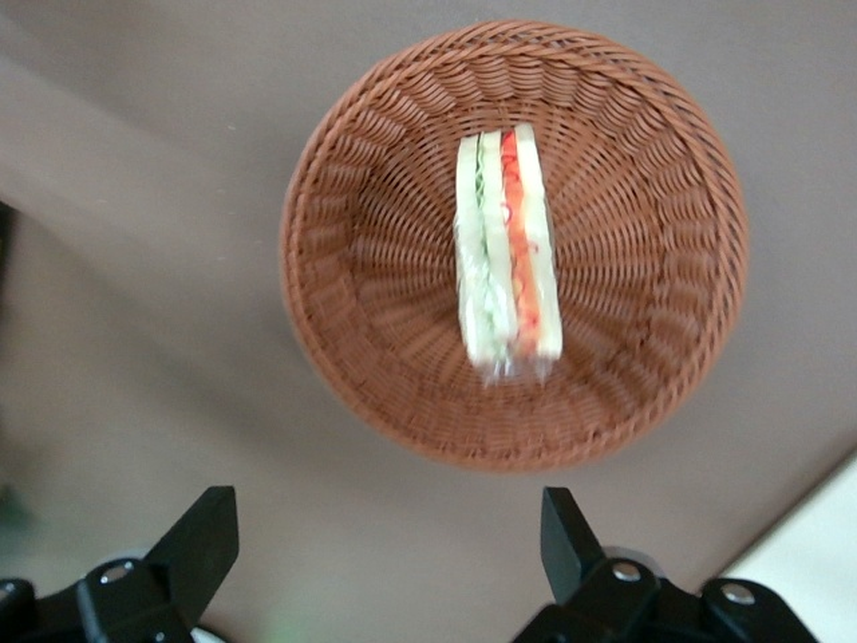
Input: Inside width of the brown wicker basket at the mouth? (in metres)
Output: 0.275
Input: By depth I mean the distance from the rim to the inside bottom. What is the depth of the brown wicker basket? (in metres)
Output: 0.043
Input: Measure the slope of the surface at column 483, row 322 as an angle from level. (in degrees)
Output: 39
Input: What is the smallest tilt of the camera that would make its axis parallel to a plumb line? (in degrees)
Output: 22
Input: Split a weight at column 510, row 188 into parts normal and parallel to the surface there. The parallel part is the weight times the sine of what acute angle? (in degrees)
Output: 47
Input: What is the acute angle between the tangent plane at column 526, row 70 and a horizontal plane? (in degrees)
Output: 61
